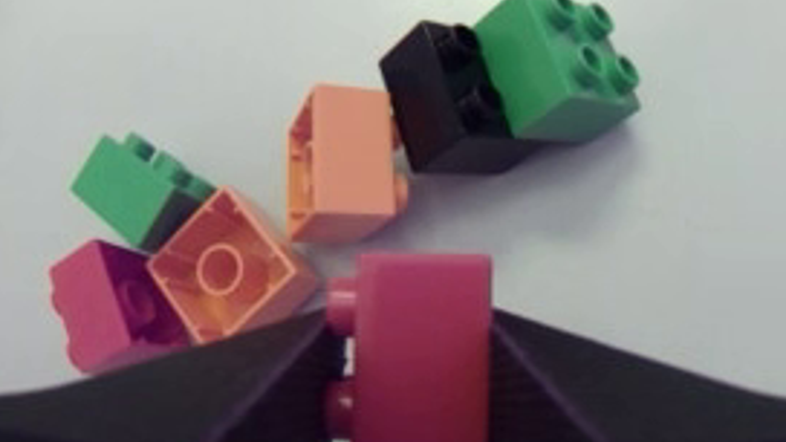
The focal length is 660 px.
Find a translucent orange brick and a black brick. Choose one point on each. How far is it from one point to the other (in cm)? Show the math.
Translucent orange brick: pixel (229, 264), depth: about 16.4 cm
Black brick: pixel (437, 91), depth: about 14.7 cm
Offset in the image plane: about 6.8 cm
Depth offset = 16.4 - 14.7 = 1.7 cm
Total distance = sqrt(offset in the image plane^2 + depth offset^2) = sqrt(6.8^2 + 1.7^2) = 7.0 cm
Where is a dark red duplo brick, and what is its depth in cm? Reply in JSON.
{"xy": [429, 319], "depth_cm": 9.0}
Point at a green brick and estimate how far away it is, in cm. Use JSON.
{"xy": [134, 183], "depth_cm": 16.1}
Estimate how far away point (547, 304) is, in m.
0.159
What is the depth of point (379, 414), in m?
0.087
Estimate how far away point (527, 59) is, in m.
0.147
